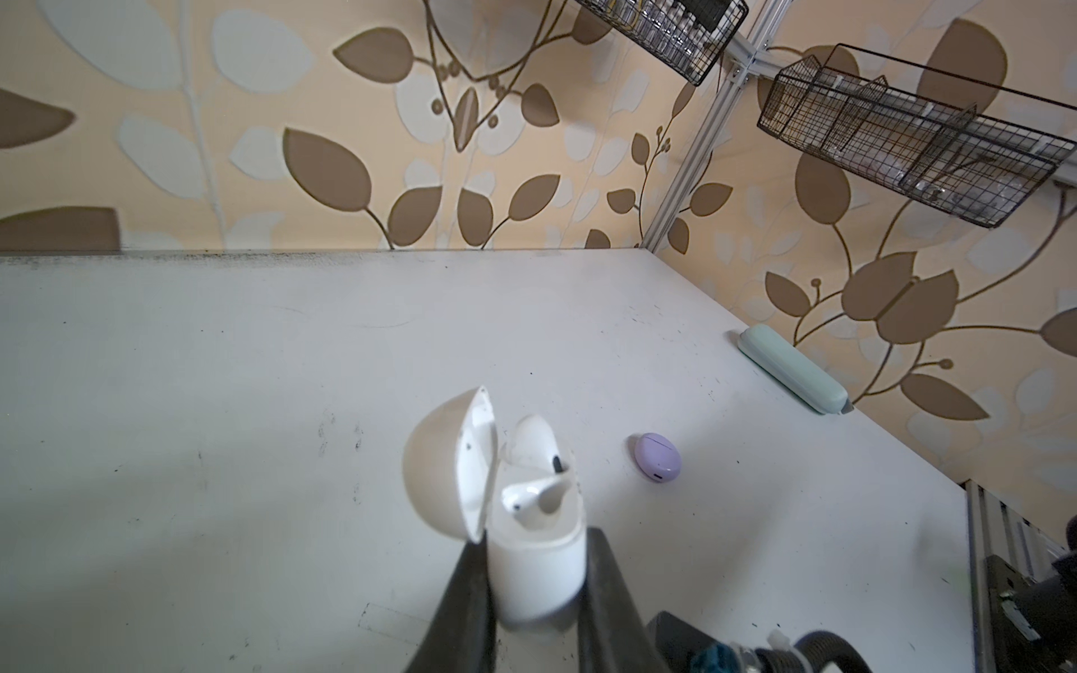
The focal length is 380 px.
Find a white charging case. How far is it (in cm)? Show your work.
Location: (477, 487)
Endpoints: (437, 408), (577, 591)
Size in the image = √((577 - 437)² + (591 - 408)²) = 230 px
True size ≈ 5.0 cm
Distance = focal length × true size / size in the image = 380 × 5.0 / 230 = 8.3 cm
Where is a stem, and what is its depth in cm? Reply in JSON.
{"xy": [185, 43], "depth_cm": 32.9}
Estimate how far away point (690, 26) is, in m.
0.45
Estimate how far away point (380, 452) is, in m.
0.30
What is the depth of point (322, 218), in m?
0.48
